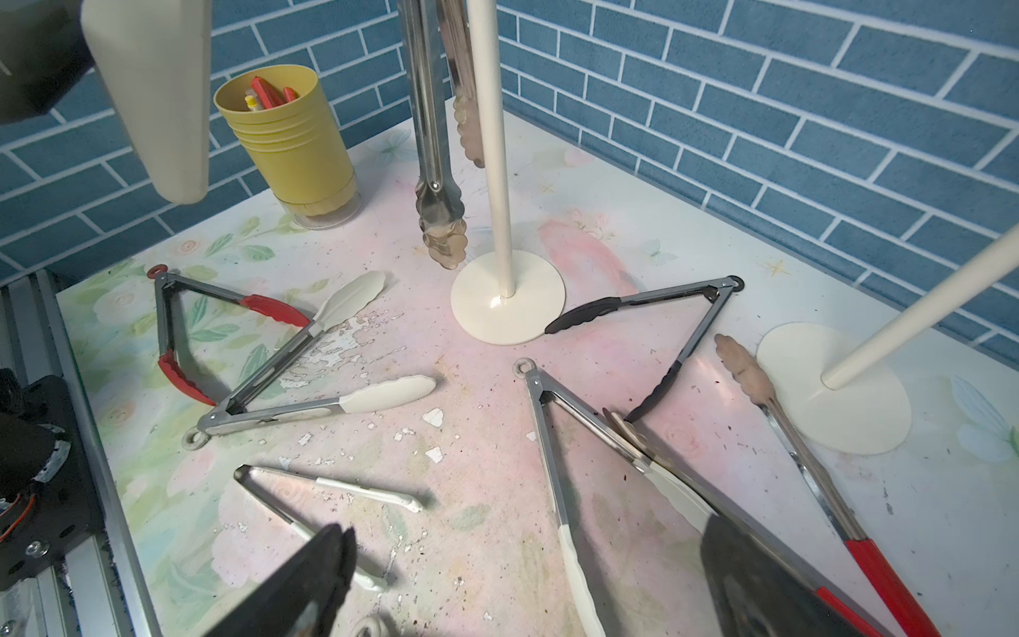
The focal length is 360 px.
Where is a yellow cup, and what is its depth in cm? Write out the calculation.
Pixel: (292, 140)
Edge pixels: (258, 169), (333, 119)
Size in pixels = sqrt((333 - 258)^2 + (169 - 119)^2) = 90 px
Real size: about 11.0 cm
Distance = focal length * real size / size in pixels = 360 * 11.0 / 90 = 44.0 cm
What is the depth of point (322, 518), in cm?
31.7
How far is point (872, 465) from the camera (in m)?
0.33
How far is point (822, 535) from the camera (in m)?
0.30
